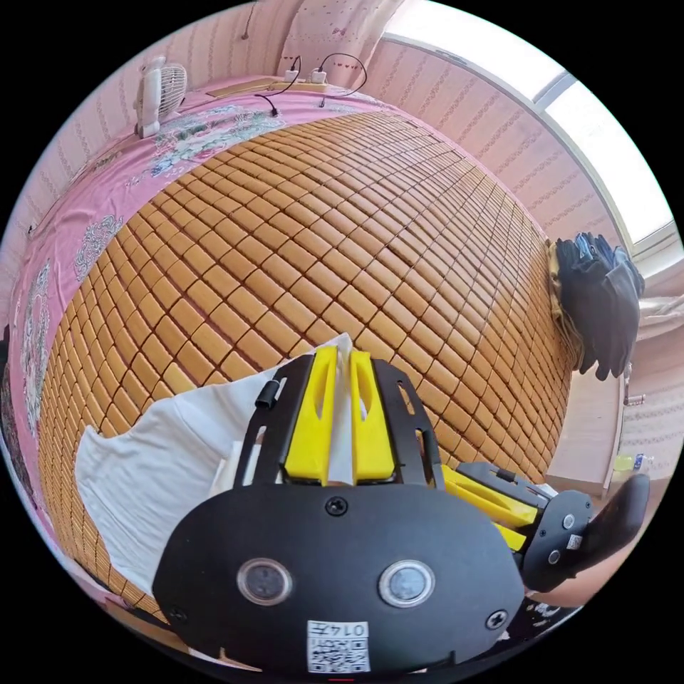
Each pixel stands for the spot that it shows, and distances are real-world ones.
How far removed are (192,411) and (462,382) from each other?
0.843 feet

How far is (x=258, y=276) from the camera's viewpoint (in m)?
0.168

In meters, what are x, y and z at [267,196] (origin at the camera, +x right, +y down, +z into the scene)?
(-0.093, -0.180, 0.187)

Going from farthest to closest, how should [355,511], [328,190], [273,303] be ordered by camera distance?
[328,190] > [273,303] > [355,511]

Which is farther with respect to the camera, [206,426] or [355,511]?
[206,426]

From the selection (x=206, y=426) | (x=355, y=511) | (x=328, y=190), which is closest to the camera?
(x=355, y=511)

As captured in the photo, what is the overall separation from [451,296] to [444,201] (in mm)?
201

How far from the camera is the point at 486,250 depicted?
0.260m

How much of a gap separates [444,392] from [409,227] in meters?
0.205

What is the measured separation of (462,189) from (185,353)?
535 millimetres

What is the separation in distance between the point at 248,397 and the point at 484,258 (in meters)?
0.361

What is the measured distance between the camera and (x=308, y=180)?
0.675ft

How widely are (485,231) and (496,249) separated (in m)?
0.041

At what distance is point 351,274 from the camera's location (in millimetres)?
189

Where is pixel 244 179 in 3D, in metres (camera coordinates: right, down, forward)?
(-0.133, -0.220, 0.186)

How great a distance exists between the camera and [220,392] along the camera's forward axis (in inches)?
5.33

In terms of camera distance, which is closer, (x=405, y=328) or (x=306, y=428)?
(x=306, y=428)

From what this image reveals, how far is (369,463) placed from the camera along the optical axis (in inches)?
2.43

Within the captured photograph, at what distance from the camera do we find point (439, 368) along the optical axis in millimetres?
191

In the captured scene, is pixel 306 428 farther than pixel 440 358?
No

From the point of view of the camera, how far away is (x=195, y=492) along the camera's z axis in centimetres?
11.5

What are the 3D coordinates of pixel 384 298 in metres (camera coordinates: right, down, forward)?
(0.038, -0.049, 0.192)

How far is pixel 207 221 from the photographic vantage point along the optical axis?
0.542ft
